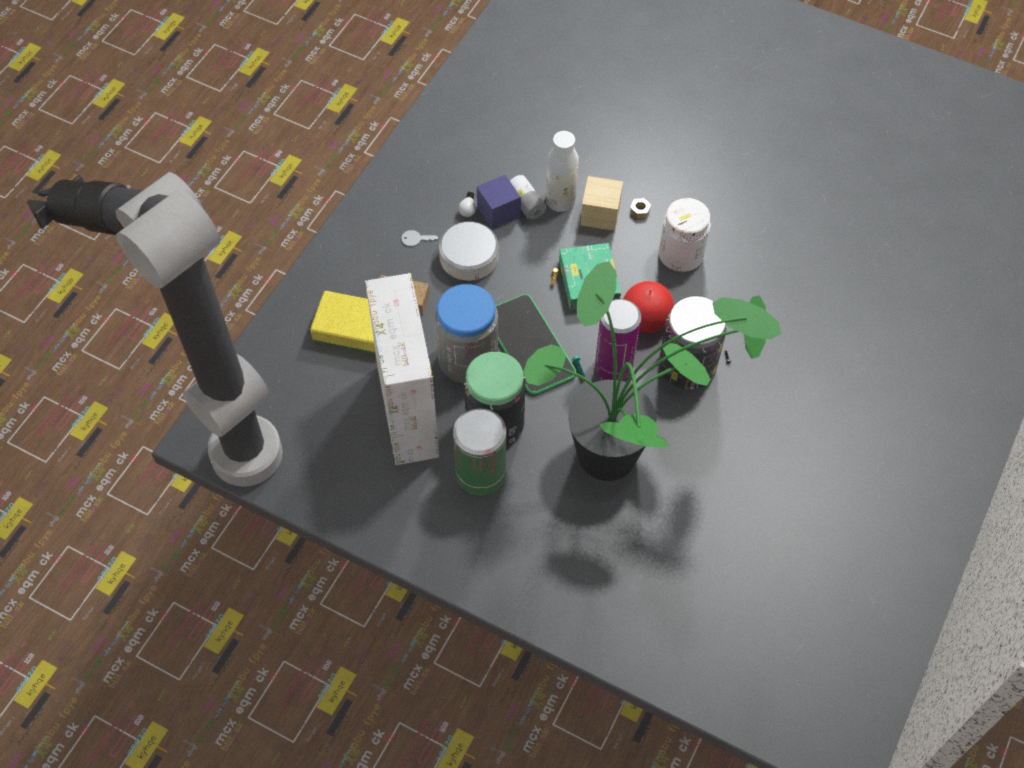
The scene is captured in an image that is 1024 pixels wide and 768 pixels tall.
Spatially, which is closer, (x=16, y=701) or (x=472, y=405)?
(x=472, y=405)

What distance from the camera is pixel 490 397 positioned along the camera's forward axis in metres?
1.735

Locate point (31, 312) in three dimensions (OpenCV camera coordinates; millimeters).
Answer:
(-975, -145, 2797)

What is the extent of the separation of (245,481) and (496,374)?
0.358 metres

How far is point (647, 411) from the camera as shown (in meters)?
1.756

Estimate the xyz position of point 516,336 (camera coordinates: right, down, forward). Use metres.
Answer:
(0.006, -0.066, 1.923)

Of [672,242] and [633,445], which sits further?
[672,242]

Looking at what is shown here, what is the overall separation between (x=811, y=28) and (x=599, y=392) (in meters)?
0.882

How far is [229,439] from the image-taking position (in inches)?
68.40

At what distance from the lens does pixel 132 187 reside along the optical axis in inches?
116.63

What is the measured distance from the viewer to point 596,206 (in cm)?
198.8

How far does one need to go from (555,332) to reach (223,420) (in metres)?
0.507

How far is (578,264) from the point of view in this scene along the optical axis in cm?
196.2

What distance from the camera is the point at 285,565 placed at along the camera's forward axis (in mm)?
2519

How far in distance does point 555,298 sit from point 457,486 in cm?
32.7

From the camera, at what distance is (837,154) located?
2105 mm

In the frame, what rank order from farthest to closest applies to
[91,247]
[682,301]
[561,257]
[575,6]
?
[91,247] > [575,6] > [561,257] > [682,301]

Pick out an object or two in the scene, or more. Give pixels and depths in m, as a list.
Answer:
- can (624, 339): 1.796 m
- key (415, 238): 2.015 m
